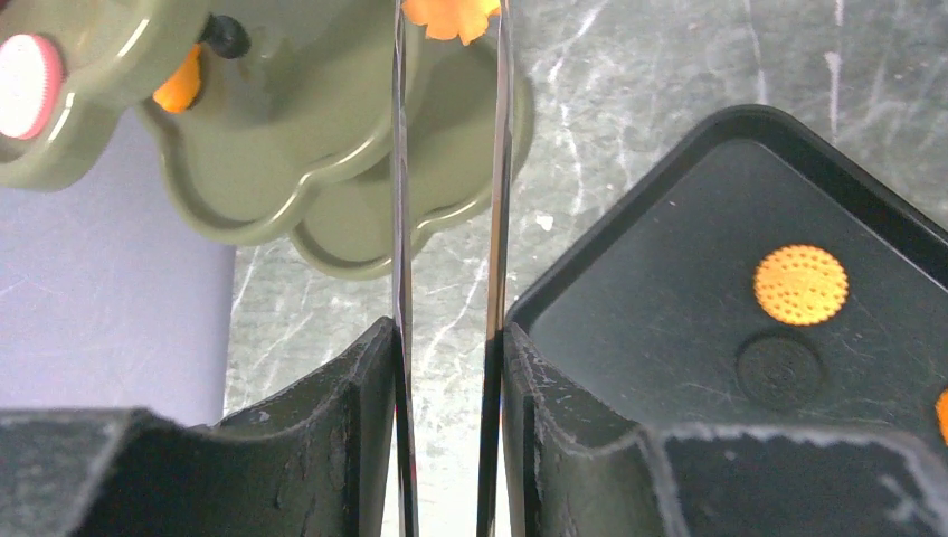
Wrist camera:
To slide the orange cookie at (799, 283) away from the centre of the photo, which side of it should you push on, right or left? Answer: left
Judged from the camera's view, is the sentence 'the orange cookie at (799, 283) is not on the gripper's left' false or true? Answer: true
